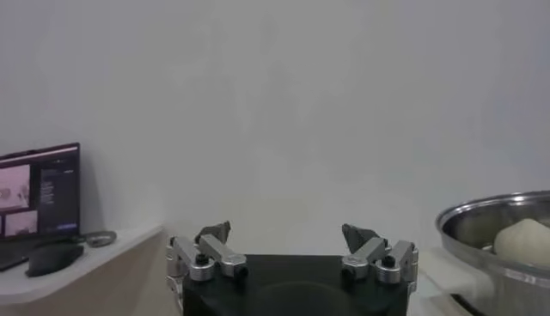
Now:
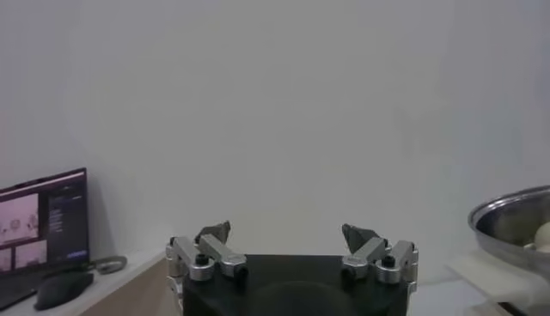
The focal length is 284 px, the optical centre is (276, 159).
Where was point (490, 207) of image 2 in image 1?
[457, 210]
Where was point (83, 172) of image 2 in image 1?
[77, 147]
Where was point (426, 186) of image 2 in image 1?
[407, 186]
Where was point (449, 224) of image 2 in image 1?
[424, 222]
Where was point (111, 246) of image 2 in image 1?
[101, 220]
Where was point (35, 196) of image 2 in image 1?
[27, 167]
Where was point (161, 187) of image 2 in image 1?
[154, 167]
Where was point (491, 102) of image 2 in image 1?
[474, 111]
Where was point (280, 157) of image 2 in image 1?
[271, 147]
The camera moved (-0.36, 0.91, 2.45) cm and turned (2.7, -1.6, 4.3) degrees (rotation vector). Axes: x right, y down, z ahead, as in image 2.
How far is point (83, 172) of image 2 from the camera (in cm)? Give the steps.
Same point in image 1: (77, 147)
Lens distortion: small
With the camera's turn undone = (77, 147) rotated by (-2.7, 1.6, -4.3) degrees = (89, 175)
Shift in x = 89 - 83 = 6 px, too small to triangulate
Depth ≈ 74.8 cm
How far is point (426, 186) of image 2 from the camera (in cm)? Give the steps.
Same point in image 1: (407, 186)
Lens distortion: small
With the camera's turn undone = (407, 186) rotated by (-2.7, 1.6, -4.3) degrees = (420, 190)
Shift in x = 420 - 426 = -6 px, too small to triangulate
Depth ≈ 62.6 cm
